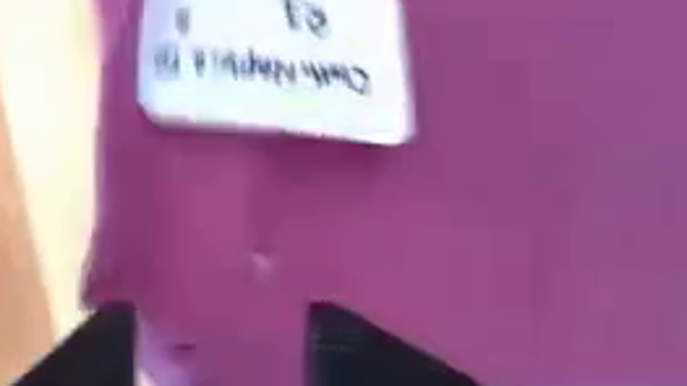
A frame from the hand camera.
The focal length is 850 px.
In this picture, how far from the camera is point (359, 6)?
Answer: Roughly 15.1 cm.
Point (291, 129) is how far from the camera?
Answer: Roughly 13.9 cm.
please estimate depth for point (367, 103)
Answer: Roughly 14.8 cm.
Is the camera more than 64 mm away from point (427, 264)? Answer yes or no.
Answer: Yes.
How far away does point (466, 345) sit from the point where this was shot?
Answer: Roughly 15.5 cm.
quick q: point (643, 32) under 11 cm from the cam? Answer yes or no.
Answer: No.
